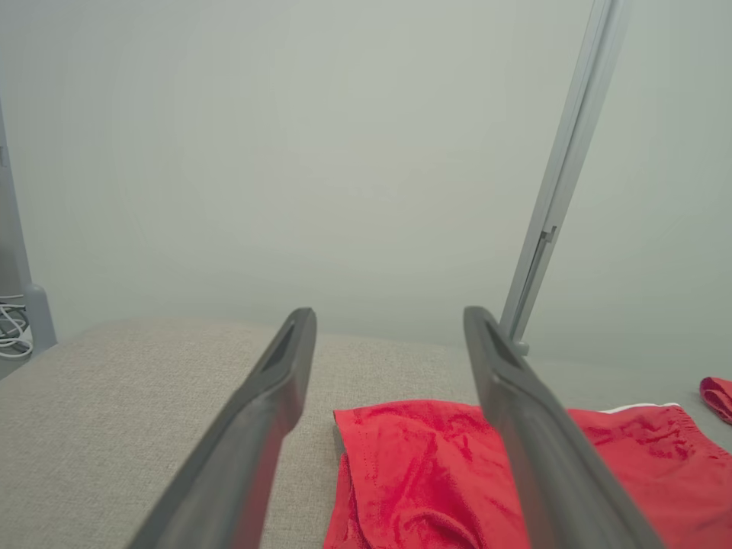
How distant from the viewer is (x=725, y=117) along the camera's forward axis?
603 mm

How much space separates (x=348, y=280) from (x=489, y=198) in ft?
1.009

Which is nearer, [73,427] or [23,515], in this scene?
[23,515]

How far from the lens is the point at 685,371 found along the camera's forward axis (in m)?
0.812

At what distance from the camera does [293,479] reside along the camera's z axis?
0.279 meters

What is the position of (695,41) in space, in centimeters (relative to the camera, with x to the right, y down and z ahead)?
(55.4, -39.4, 56.2)

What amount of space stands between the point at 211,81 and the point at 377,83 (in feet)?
0.828

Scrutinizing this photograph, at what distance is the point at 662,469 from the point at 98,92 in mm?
824

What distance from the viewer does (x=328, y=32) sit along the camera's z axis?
0.554 m

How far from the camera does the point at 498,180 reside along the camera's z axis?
0.660 meters

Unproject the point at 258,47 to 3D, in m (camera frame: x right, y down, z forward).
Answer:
(-0.161, -0.338, 0.562)

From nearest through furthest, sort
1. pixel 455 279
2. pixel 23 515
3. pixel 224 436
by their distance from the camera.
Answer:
1. pixel 224 436
2. pixel 23 515
3. pixel 455 279

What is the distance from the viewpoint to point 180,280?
0.737 meters

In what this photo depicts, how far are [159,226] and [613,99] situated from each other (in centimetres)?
82.4

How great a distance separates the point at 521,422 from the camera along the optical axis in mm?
69

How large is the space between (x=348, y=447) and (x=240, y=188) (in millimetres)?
517

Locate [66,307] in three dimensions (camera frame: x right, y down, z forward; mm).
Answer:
(-577, 64, 760)

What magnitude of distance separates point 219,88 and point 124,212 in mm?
274

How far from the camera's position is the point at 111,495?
259 millimetres

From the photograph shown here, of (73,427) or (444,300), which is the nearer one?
(73,427)

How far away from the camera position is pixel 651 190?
2.180 ft

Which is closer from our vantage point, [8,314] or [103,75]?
[103,75]

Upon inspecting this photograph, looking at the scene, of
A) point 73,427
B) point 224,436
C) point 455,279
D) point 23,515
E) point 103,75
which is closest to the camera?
point 224,436
